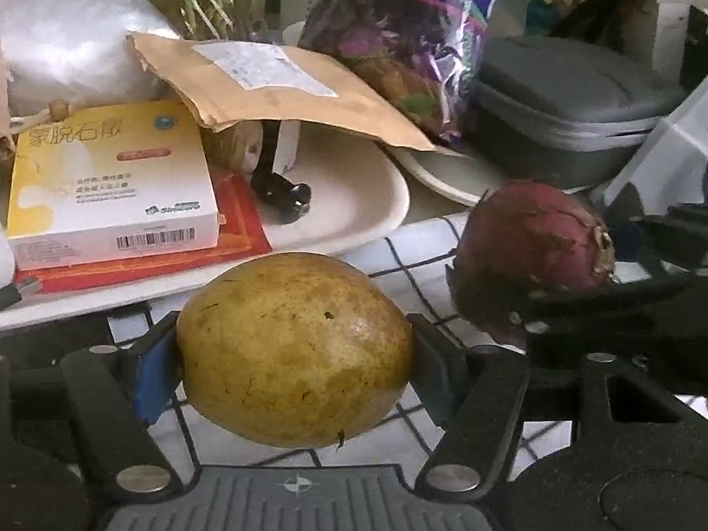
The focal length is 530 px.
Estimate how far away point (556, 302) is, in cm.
15.6
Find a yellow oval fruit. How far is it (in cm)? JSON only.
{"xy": [294, 340], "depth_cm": 11.1}
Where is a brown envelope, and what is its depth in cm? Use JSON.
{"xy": [273, 86], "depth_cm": 25.3}
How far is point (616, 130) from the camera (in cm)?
30.7
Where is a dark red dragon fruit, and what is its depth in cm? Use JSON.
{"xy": [534, 255], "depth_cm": 19.4}
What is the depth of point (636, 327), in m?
0.124
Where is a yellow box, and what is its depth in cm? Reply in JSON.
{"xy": [111, 178], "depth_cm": 26.2}
